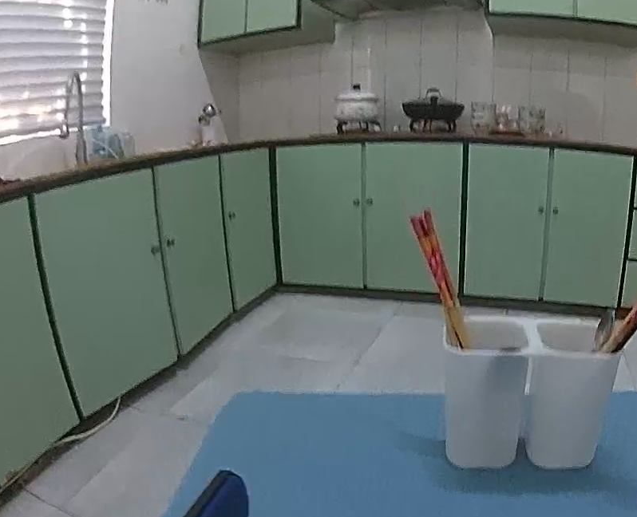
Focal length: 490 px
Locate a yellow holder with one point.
yellow holder not found
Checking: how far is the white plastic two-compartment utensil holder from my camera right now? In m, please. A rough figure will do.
0.4
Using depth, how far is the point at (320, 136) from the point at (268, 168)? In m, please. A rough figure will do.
0.3
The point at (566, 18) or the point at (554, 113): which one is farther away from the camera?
point at (554, 113)
